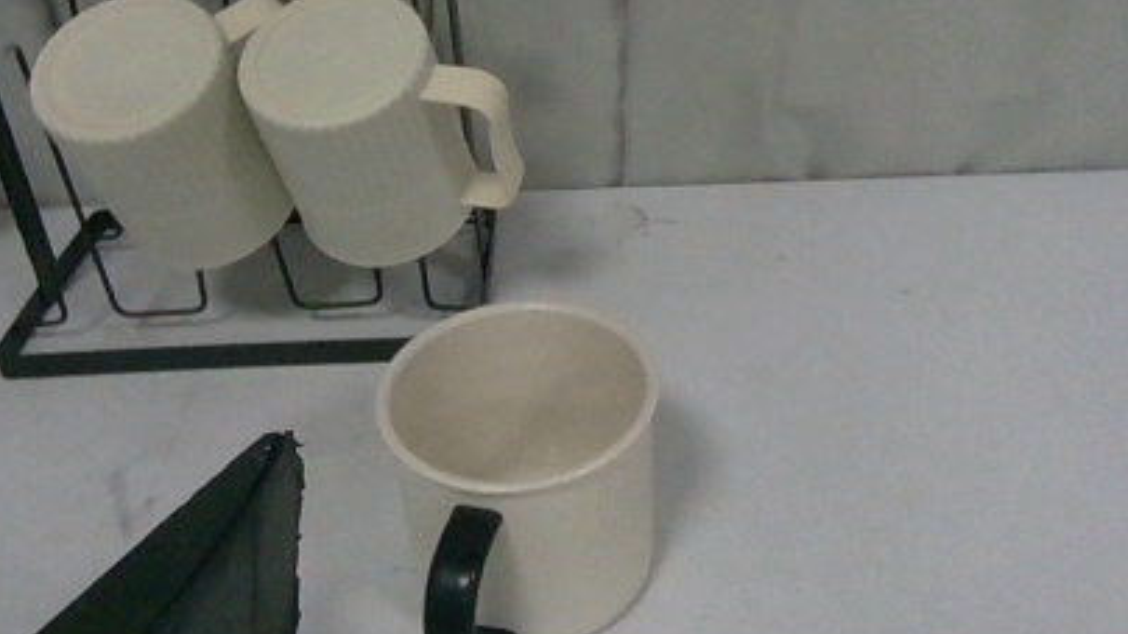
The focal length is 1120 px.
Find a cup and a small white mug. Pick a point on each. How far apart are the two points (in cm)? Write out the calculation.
Cup: at (515, 411), depth ≈ 43.2 cm
Small white mug: at (135, 79), depth ≈ 42.1 cm
Difference in the image plane ≈ 19.2 cm
Depth difference = 43.2 - 42.1 = 1.1 cm
Total distance = √(difference in the image plane² + depth difference²) = √(19.2² + 1.1²) = 19.2 cm
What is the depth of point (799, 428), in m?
0.47
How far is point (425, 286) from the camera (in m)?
0.52
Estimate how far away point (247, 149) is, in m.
0.45
